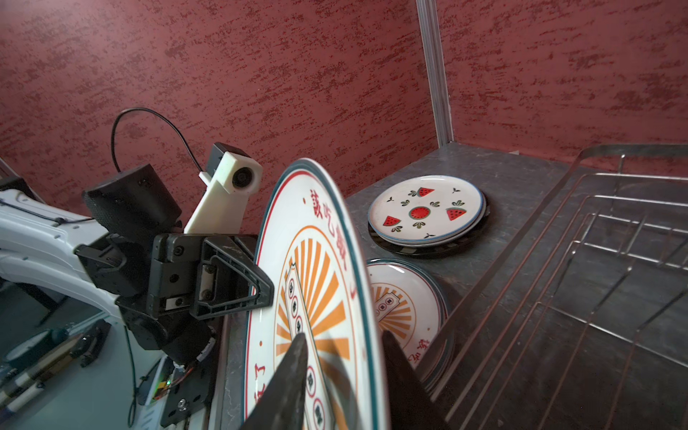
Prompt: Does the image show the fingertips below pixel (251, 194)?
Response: Yep.

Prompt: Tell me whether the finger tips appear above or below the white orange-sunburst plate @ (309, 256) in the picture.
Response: Below.

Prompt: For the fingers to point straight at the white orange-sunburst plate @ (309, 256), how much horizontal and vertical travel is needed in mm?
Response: 15 millimetres to the left / 9 millimetres up.

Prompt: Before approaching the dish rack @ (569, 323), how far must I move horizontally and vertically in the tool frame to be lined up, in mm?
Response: 251 millimetres to the right / 133 millimetres down.

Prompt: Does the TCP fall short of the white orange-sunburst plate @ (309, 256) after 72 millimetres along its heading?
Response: Nope.

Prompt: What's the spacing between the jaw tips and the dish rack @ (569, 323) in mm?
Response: ~307 millimetres.

